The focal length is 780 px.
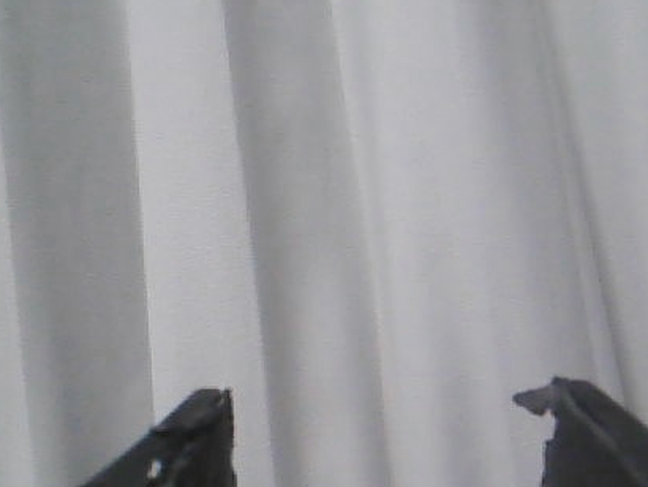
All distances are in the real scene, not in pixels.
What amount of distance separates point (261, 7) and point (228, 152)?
0.387 feet

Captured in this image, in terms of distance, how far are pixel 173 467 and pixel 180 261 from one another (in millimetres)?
527

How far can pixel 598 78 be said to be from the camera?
60.8cm

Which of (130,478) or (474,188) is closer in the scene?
(130,478)

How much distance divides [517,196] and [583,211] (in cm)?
6.5

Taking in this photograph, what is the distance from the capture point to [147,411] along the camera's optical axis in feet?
2.046

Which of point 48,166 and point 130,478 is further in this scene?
point 48,166

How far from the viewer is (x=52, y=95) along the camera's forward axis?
601 millimetres

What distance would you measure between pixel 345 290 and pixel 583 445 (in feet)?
1.752

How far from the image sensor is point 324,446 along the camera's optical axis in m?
0.629

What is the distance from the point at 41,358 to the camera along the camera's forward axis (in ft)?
1.964

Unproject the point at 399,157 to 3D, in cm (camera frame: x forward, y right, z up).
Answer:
(60.7, 5.9, 6.7)

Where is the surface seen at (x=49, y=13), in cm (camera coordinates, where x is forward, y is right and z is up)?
(60.2, -20.2, 17.0)

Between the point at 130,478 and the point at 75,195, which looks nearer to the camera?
the point at 130,478

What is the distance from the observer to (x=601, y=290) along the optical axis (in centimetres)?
61.8

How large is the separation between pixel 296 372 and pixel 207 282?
0.101m

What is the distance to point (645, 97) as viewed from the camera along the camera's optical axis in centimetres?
59.6

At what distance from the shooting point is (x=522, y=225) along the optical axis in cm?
59.5

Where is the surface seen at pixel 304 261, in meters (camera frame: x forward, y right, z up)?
(0.625, -0.016, -0.015)

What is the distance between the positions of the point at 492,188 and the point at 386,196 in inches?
3.27

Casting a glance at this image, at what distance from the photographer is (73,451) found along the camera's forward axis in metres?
0.613
